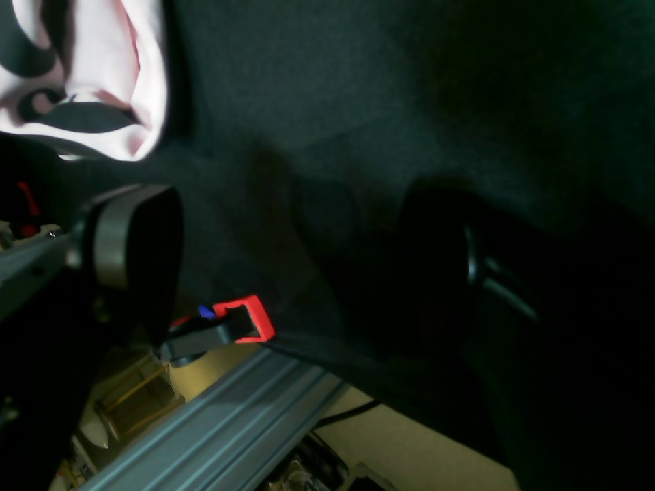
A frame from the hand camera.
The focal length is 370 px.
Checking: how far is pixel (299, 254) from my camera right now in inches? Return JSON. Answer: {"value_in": 6.7}
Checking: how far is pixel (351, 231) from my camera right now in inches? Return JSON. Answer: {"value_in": 5.7}
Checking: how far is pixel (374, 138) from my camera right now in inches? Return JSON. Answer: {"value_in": 4.7}
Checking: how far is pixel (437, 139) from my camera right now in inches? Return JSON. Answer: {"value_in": 4.3}
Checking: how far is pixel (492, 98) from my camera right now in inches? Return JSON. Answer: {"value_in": 3.8}
